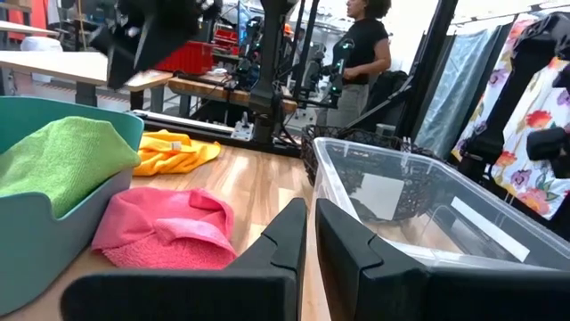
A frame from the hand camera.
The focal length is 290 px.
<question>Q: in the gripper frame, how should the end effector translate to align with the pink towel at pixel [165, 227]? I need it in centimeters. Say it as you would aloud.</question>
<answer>Fourteen centimetres left and eleven centimetres down.</answer>
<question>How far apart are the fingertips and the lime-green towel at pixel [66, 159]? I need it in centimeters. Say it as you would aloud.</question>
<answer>Thirty-one centimetres.</answer>
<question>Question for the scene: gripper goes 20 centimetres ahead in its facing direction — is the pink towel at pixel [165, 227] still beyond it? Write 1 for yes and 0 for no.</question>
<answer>0</answer>
